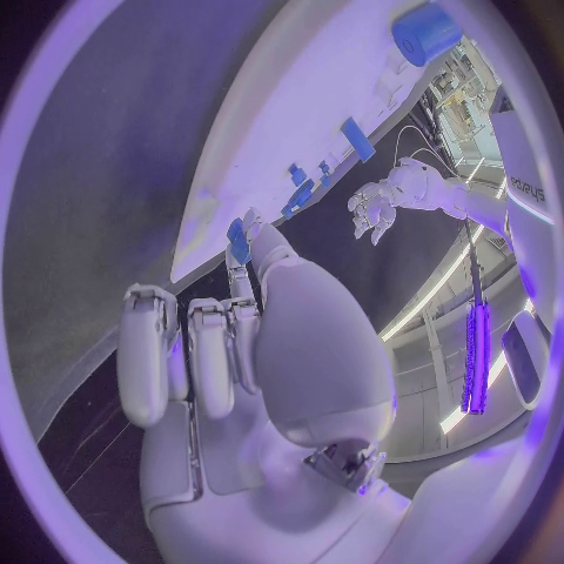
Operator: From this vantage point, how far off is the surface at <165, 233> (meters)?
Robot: roughly 0.093 m
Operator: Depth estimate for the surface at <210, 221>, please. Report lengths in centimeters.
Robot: roughly 13.0 cm
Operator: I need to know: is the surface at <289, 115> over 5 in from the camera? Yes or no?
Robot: no
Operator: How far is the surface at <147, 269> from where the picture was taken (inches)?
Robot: roughly 4.1 in
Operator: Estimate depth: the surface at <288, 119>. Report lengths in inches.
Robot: roughly 2.6 in
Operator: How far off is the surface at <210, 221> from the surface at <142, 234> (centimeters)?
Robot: roughly 6.3 cm
